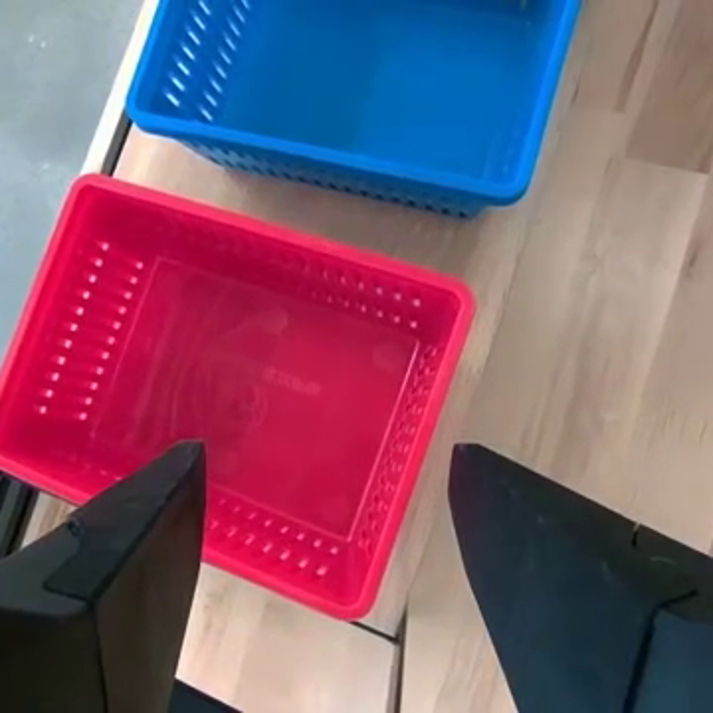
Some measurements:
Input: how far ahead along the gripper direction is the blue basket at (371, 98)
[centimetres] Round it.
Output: Roughly 26 cm.
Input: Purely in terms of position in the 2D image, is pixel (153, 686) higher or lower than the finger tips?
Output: In the 2D image, pixel (153, 686) appears lower than the finger tips.
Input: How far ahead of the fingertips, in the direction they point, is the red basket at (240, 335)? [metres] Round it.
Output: Roughly 0.19 m ahead of the tips.
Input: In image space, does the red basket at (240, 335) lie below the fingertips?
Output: Nope.
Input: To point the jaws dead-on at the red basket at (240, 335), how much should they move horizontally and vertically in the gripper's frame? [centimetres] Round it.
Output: Move the gripper 3 cm left and 4 cm down.
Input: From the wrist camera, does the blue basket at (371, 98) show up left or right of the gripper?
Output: Right, that's it.
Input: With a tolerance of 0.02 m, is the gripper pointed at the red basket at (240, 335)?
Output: Nope.
